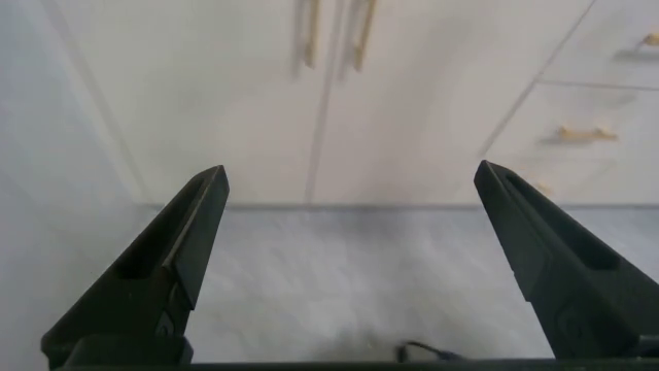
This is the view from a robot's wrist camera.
What's the distance to the cabinet doors at column 413, row 103 from the camera position?
67.4cm

What's the distance to pixel column 469, row 339 from the camera position?
89.2cm

What's the distance to pixel column 92, row 57 from the camera position?
53.9cm

What's the distance to pixel column 346, row 31 from the camera position?
54.0cm

What's the distance to pixel column 483, row 278 from the camera position?
101.5cm

